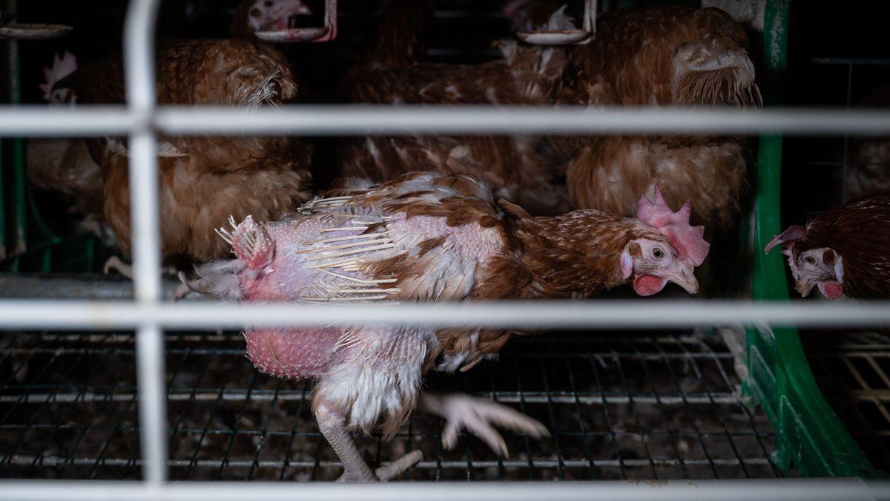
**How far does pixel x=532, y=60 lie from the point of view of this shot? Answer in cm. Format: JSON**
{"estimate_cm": 100.9}

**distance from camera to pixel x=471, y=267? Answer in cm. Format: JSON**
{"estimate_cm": 65.6}

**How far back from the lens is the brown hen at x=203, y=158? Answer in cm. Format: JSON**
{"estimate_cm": 78.9}

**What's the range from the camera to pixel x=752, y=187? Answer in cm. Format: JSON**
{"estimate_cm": 81.3}

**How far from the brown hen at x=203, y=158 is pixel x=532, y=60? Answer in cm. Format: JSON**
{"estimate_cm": 41.0}

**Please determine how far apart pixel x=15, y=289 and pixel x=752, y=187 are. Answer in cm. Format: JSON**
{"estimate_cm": 69.2}

